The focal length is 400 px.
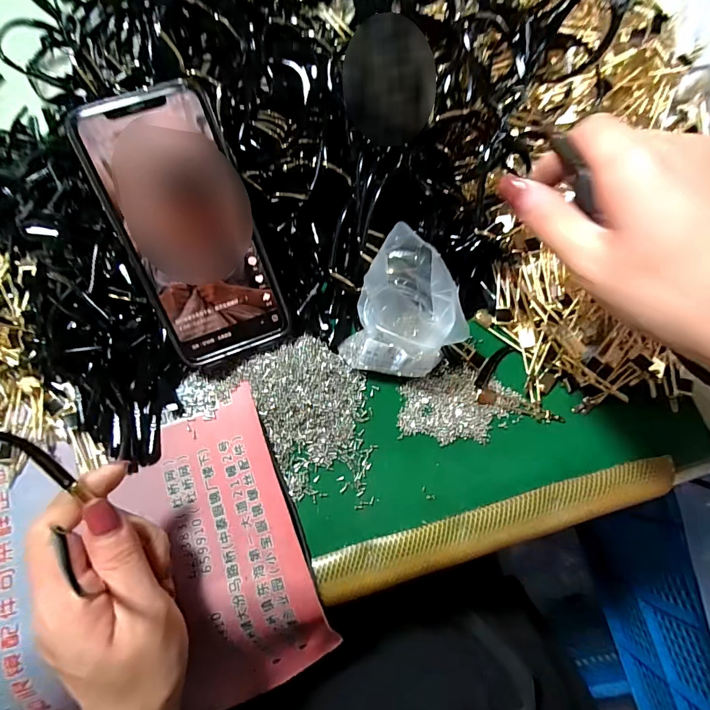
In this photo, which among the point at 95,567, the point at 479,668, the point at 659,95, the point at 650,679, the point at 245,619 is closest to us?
the point at 95,567

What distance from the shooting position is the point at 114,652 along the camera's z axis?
0.188m

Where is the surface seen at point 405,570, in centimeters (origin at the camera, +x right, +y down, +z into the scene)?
(3.3, 14.2, 26.7)

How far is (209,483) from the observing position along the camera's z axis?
0.273 m

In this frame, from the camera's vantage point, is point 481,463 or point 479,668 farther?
point 479,668

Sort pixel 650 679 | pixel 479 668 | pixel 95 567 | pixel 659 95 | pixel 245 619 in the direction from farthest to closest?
pixel 650 679
pixel 479 668
pixel 659 95
pixel 245 619
pixel 95 567

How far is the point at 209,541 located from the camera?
26.4 centimetres

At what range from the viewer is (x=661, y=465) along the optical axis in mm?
284

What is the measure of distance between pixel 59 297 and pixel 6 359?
0.058 meters

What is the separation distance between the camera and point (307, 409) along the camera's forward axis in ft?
0.915

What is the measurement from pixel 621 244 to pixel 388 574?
0.233 meters

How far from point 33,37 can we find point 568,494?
562 millimetres

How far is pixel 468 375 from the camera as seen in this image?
0.971 feet

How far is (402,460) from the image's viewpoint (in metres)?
0.283

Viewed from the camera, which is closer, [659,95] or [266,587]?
[266,587]

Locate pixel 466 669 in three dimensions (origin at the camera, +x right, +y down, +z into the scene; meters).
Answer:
(0.092, 0.260, 0.333)

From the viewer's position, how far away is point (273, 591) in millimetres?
256

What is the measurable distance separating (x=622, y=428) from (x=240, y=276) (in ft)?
0.950

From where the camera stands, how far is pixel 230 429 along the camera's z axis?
0.280 meters

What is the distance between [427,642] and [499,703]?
0.066 m

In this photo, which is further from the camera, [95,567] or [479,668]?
[479,668]

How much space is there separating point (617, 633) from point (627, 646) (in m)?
0.020

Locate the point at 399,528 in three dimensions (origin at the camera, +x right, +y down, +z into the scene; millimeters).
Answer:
(30, 117, 273)
